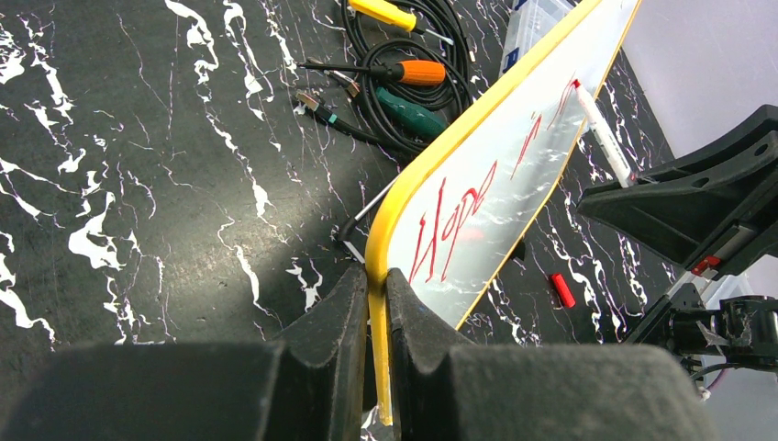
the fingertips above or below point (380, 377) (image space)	above
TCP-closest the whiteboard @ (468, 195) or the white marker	whiteboard
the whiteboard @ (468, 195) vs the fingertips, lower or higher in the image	higher
